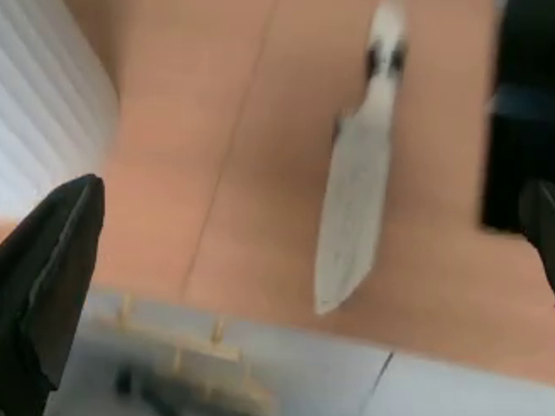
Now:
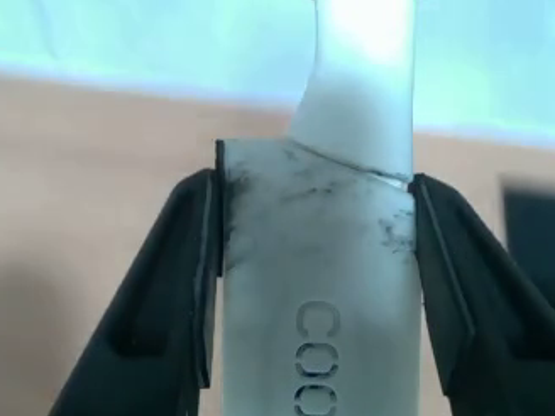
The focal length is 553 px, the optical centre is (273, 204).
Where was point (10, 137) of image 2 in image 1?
out of view
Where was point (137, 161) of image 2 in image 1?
out of view
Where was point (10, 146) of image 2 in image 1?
out of view
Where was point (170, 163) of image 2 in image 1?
out of view
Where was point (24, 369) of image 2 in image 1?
out of view
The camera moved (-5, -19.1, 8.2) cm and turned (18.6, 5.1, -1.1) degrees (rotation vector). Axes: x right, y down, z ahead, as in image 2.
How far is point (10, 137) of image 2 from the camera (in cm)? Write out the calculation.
Same point in image 1: out of view, so can't triangulate
Depth by eye ≈ 60.4 cm
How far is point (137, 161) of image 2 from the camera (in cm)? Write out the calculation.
Same point in image 1: out of view, so can't triangulate
Depth by eye ≈ 57.2 cm
